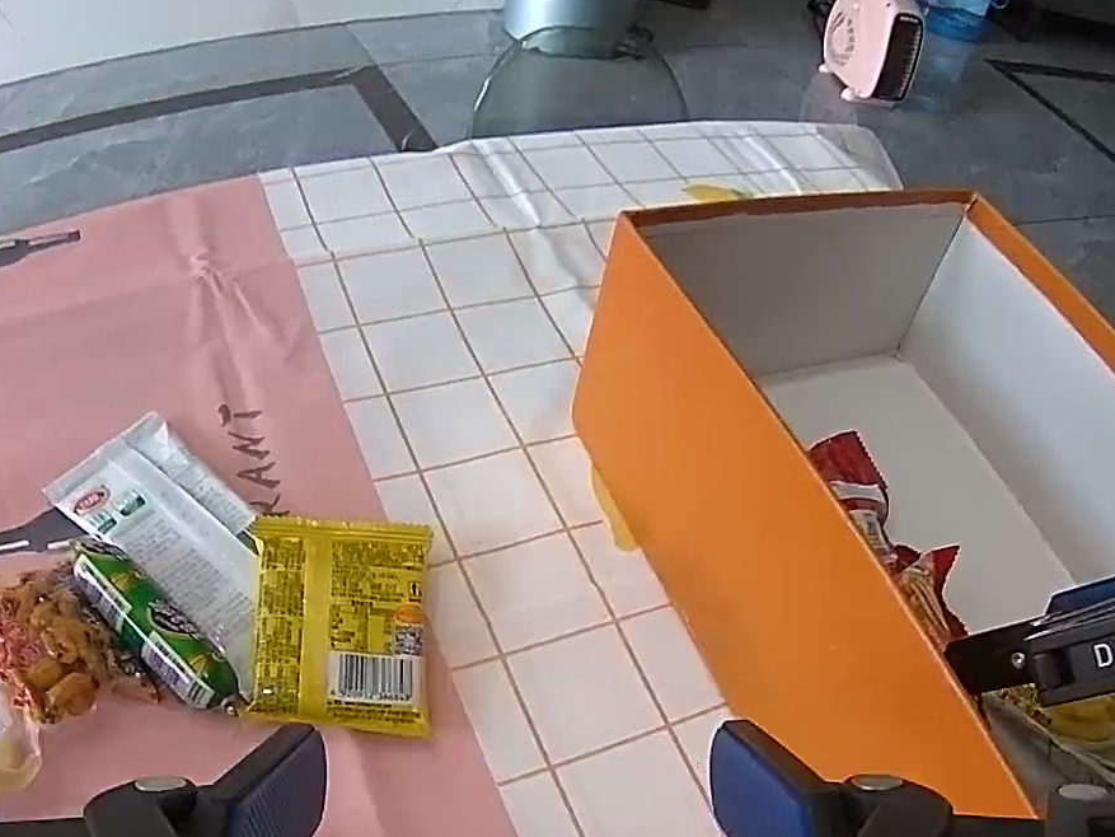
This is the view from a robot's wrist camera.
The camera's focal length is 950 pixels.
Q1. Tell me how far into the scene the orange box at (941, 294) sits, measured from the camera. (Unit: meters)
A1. Roughly 0.470 meters.

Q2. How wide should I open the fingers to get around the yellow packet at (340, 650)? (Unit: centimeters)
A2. Roughly 6.3 centimeters.

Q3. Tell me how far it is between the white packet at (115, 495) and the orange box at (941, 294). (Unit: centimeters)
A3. Roughly 42.7 centimeters.

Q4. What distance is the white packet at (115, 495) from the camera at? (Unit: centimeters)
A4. Roughly 37.8 centimeters.

